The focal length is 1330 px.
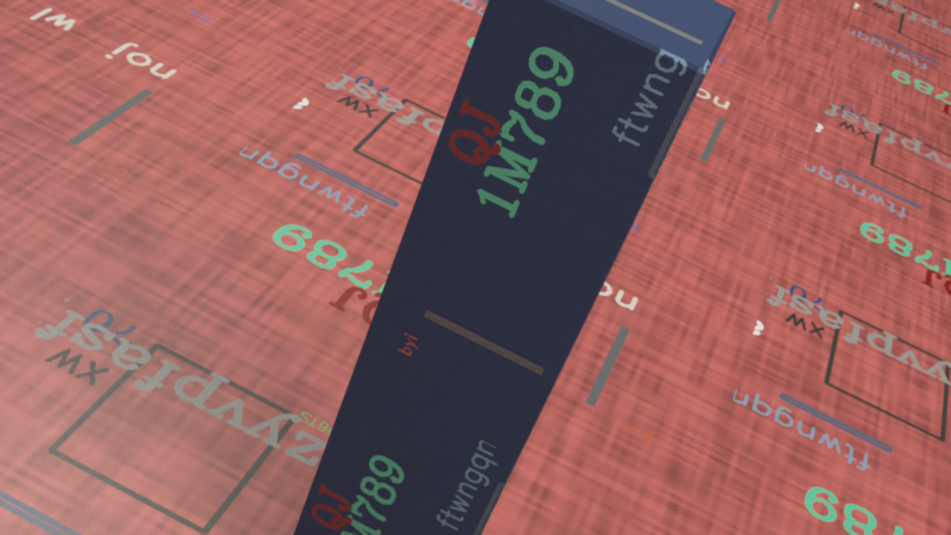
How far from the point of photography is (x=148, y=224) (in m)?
0.474

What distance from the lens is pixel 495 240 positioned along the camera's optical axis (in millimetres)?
286

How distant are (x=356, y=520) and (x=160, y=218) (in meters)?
0.181

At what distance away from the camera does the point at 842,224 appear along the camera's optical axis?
0.646m

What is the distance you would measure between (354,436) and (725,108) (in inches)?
17.00

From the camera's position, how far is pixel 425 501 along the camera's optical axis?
0.330 m

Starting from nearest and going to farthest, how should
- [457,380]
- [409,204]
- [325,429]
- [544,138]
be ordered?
[544,138]
[457,380]
[325,429]
[409,204]

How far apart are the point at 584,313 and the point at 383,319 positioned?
0.160 feet

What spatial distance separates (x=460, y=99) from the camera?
10.73 inches

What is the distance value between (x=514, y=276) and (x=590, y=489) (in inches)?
6.69

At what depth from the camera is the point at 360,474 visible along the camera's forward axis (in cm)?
33.3

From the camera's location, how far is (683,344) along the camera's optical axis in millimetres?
523

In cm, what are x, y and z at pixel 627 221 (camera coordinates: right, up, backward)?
(3.1, 0.9, -27.3)

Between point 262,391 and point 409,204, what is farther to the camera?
point 409,204

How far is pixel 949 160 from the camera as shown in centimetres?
74.8

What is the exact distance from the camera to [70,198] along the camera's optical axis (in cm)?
47.1

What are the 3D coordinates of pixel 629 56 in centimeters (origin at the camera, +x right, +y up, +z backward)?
(3.0, 4.1, -25.6)

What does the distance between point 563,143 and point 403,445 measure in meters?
0.094

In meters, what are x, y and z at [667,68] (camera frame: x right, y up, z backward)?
(0.037, 0.038, -0.255)

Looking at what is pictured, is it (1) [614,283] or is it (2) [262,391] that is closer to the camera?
(2) [262,391]

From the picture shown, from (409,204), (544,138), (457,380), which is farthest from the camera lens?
(409,204)

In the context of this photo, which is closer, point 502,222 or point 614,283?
point 502,222

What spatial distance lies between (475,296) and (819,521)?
224 millimetres
